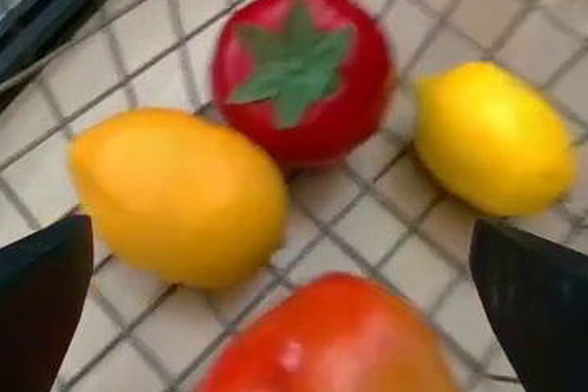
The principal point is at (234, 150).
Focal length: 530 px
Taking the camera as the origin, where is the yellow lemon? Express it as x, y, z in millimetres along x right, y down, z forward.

-18, 15, 169

